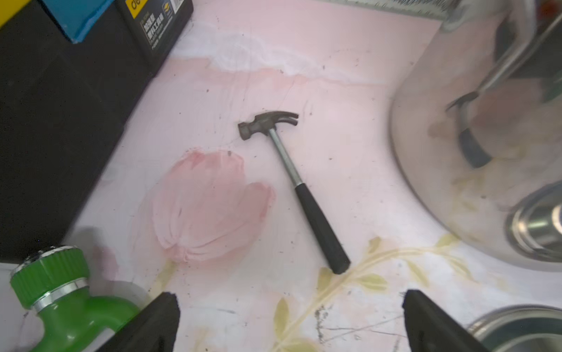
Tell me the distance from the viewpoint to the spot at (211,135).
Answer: Around 258 mm.
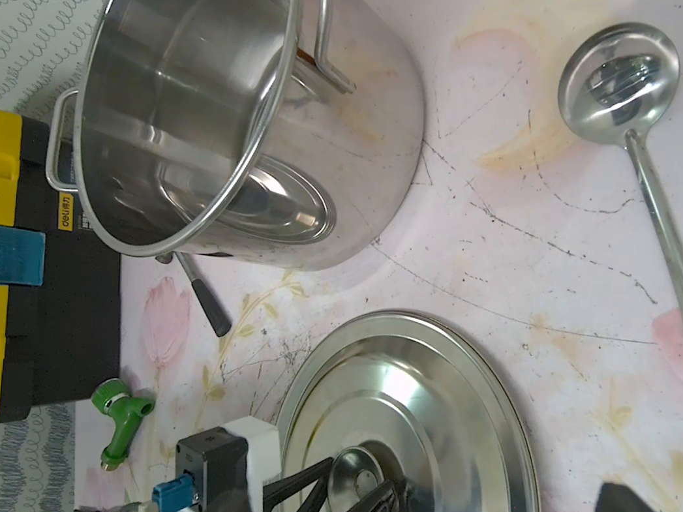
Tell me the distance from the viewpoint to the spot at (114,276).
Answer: Around 701 mm.
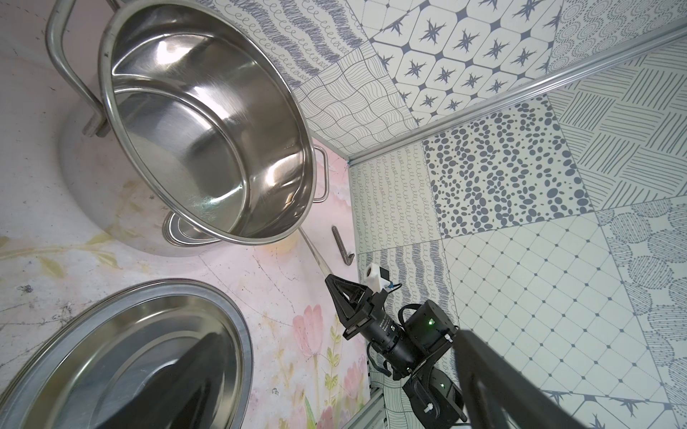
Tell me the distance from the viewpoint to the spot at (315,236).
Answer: Around 631 mm.
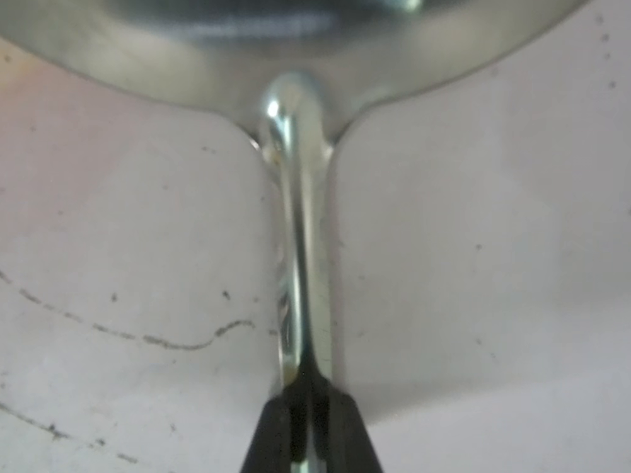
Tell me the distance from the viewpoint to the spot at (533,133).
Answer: Around 75 mm.
